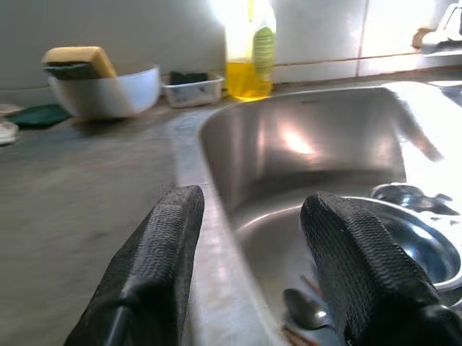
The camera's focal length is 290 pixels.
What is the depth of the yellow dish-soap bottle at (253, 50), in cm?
42.2
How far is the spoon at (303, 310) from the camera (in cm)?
34.2
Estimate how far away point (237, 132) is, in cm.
42.0
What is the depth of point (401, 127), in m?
0.492
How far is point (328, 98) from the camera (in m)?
0.482
